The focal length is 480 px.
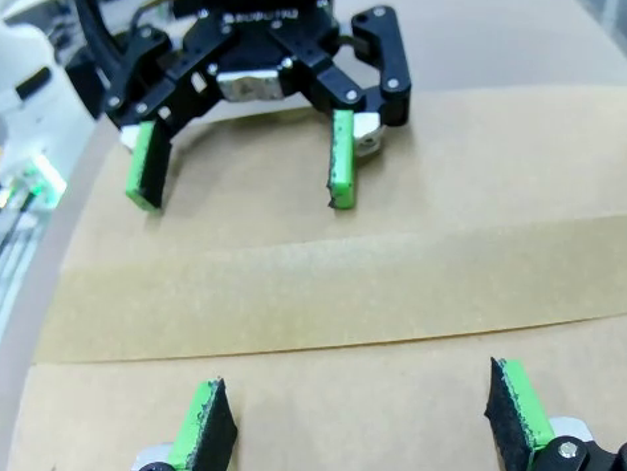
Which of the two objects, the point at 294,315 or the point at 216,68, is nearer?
the point at 294,315

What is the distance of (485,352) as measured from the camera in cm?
14.4

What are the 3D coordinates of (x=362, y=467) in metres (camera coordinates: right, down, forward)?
(0.014, 0.066, 0.127)

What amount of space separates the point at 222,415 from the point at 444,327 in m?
0.076

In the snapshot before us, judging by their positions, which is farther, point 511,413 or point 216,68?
point 216,68

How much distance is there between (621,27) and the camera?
6.639 feet

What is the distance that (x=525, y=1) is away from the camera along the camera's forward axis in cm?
54.2

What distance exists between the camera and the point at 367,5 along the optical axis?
0.577 meters

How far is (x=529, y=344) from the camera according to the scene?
142 mm

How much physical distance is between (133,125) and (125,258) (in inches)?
2.56

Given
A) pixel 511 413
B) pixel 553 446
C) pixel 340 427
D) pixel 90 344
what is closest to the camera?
pixel 553 446

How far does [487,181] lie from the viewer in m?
0.191

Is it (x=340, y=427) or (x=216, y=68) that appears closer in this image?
(x=340, y=427)

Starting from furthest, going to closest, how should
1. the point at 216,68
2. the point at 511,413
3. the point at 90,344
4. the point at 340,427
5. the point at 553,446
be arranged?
the point at 216,68
the point at 90,344
the point at 340,427
the point at 511,413
the point at 553,446

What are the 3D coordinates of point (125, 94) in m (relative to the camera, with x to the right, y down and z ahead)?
(-0.091, -0.069, 0.217)

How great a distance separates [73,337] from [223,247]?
73 mm

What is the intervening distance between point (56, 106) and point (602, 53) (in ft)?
2.179

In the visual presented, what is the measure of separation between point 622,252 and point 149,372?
0.180 meters

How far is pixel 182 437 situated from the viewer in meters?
0.110

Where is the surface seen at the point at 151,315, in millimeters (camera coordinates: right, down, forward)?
(-62, 29, 176)

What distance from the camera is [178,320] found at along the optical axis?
17.2 cm

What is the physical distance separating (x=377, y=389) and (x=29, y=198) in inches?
24.88

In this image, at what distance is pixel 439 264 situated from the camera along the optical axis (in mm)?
168
